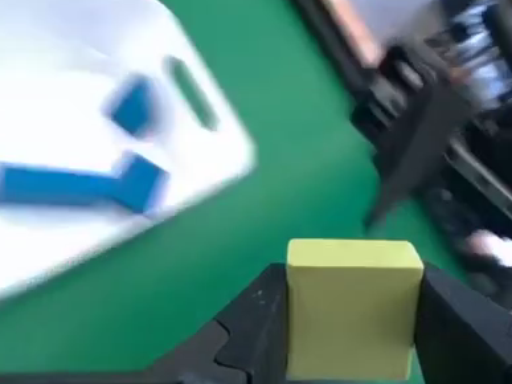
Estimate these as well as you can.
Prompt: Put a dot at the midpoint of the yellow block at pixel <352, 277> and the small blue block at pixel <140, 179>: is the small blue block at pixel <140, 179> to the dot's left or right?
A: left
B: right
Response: A

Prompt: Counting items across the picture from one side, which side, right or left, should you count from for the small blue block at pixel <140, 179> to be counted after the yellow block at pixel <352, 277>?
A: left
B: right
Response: B

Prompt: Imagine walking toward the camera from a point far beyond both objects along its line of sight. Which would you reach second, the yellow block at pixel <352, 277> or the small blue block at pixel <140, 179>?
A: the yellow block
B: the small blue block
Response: A

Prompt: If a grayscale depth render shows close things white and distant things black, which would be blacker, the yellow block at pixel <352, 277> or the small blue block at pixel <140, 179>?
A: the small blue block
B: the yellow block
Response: A

